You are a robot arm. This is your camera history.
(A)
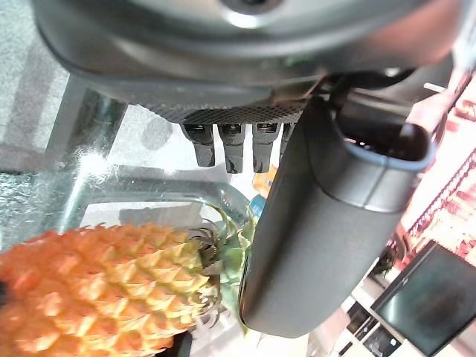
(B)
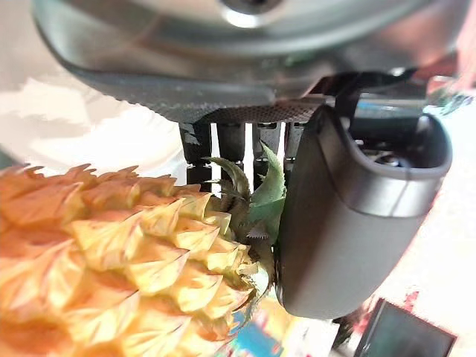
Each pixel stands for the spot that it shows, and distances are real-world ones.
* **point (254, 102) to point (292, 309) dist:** 3 inches.
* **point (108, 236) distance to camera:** 3 inches.
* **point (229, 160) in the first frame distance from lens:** 8 inches.
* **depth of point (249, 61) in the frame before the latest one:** 2 inches.
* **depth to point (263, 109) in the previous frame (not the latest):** 3 inches.
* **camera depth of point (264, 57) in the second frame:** 2 inches.
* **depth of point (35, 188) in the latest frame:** 3 inches.
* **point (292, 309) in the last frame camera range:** 4 inches.
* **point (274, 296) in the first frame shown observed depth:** 3 inches.
